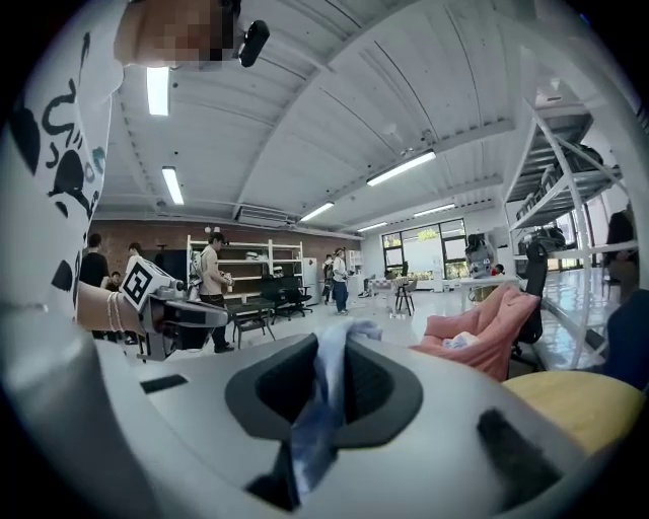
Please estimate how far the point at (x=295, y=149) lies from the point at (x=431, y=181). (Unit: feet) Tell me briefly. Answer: About 10.0 ft apart.
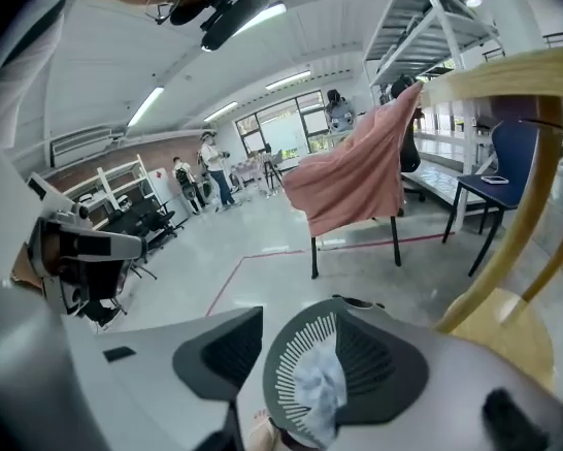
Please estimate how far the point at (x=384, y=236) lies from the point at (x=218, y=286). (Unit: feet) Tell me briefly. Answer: About 4.2 ft apart.
